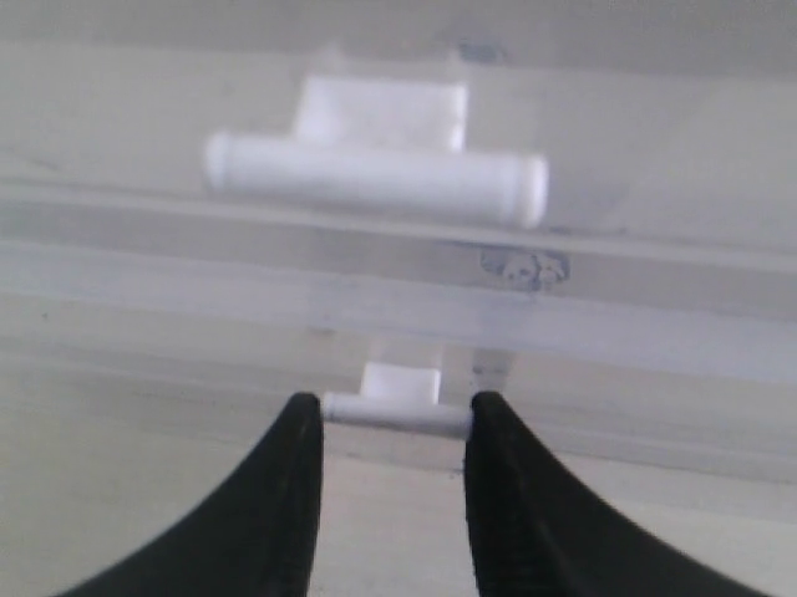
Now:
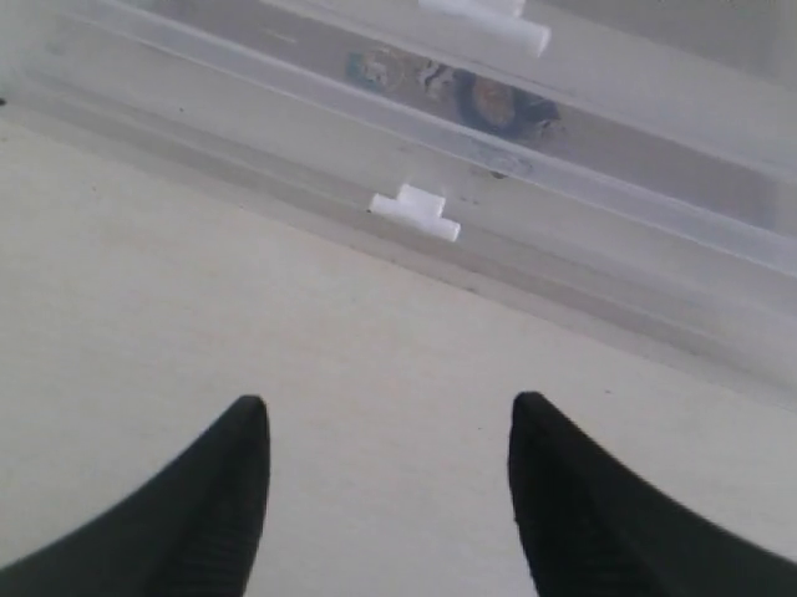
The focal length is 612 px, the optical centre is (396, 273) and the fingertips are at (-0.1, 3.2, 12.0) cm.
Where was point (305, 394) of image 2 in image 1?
out of view
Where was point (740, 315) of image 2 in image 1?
out of view
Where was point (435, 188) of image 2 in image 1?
[419, 361]
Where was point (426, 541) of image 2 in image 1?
out of view
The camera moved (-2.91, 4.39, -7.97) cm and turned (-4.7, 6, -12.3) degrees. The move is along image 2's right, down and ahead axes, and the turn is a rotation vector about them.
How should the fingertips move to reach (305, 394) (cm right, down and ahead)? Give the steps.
Same point in image 1: out of view, so can't triangulate
Depth ~ 20.5 cm
Right of the camera = (x - centre x) * depth / focal length = (305 - 396) * 20.5 / 612 = -3.0 cm
Down from the camera = (y - centre y) * depth / focal length = (394 - 273) * 20.5 / 612 = 4.1 cm
Offset = (right, down, depth) - fingertips = (-3.0, 4.1, 20.5) - (-0.1, 3.2, 12.0) = (-2.9, 0.9, 8.5) cm
If I closed now, would that point be between the fingertips? no
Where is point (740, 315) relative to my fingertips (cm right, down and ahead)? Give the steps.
Same point in image 1: out of view, so can't triangulate
Depth ~ 23.0 cm
Right of the camera ~ 12.8 cm
Down from the camera ~ 1.5 cm
Offset = (right, down, depth) - fingertips = (12.8, 1.5, 23.0) - (-0.1, 3.2, 12.0) = (12.9, -1.7, 11.0) cm
If I closed now, would that point be between the fingertips? no
